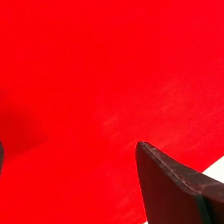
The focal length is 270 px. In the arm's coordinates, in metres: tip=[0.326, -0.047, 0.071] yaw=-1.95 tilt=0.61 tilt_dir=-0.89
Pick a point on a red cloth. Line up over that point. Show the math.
Red cloth: at (68, 74)
Where the gripper would land: (49, 119)
Gap right in the picture ≈ 0.014 m
Gap up in the picture ≈ 0.032 m
Picture right, in the arm's axes = (cos(yaw), sin(yaw)) = (cos(-1.95), sin(-1.95)) = (-0.370, -0.929)
Picture up, in the arm's axes = (-sin(yaw), cos(yaw)) = (0.929, -0.370)
Move = gap right * picture right + gap up * picture up = 0.014 * (-0.370, -0.929) + 0.032 * (0.929, -0.370) = (0.025, -0.025) m
Goal = tip + move = (0.326, -0.047) + (0.025, -0.025) = (0.351, -0.072) m
Distance to move = sqrt(0.025^2 + (-0.025)^2) = 0.035 m
Lined up already (within 0.02 m)? 0.035 >= 0.02, so no
